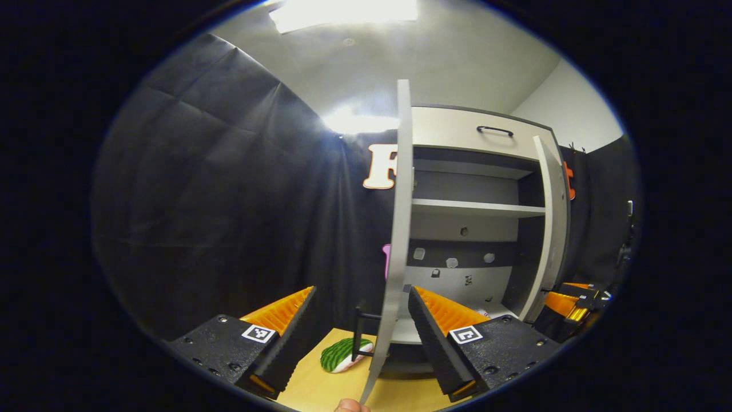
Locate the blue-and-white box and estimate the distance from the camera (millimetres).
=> I can't find the blue-and-white box in this picture.
does pixel (245, 145) sit further than 1200mm away from the lens
=> No
Point to the tall pale-grey shoe cabinet, then give the depth in millimetres.
=> (474, 137), 390mm
